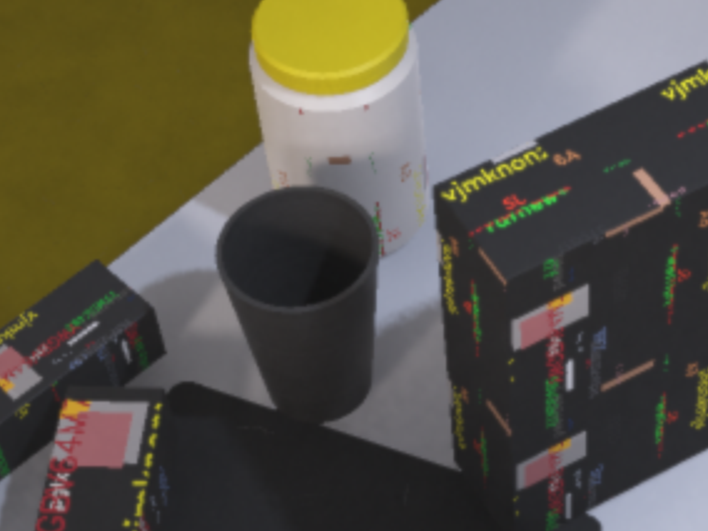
Distance between the cup located at (305, 267) and the spot at (527, 472) please
Answer in a sentence. The spot at (527, 472) lies at a distance from the cup located at (305, 267) of about 16.3 cm.
how much further back is the spot at (205, 143) compared to the spot at (527, 472)
Answer in a sentence. Along the depth axis, the spot at (205, 143) lies beyond the spot at (527, 472) by 127.6 cm.
Give the depth of the cup located at (305, 267) relative to the camera. Answer in a sentence. From where the picture was taken, the cup located at (305, 267) is about 94.9 cm away.
Report the depth value at the spot at (168, 412). Answer in a sentence. From the viewpoint of this photo, the spot at (168, 412) is 93.4 cm away.
From the spot at (58, 442), how far is the spot at (168, 412)? Answer in a sentence. Between the spot at (58, 442) and the spot at (168, 412), the distance is 5.6 cm.
Verify: the spot at (669, 280) has smaller depth from the camera than the spot at (135, 350). True or false? True.
Depth reading at the spot at (347, 185)? Answer in a sentence. The z-distance from the camera to the spot at (347, 185) is 96.6 cm.
